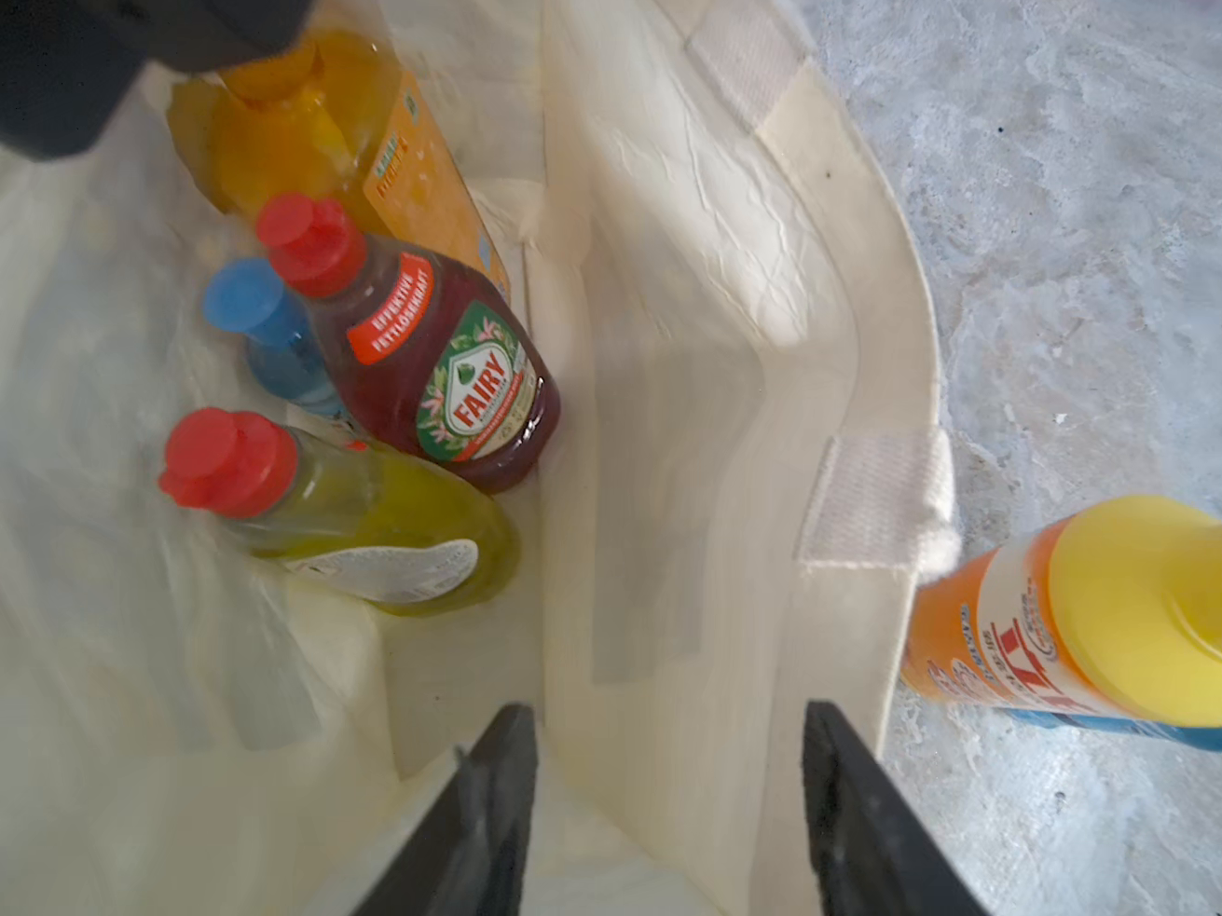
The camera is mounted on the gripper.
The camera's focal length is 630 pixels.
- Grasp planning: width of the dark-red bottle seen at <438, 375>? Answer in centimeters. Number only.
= 7.8
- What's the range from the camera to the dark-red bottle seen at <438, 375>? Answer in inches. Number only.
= 10.7
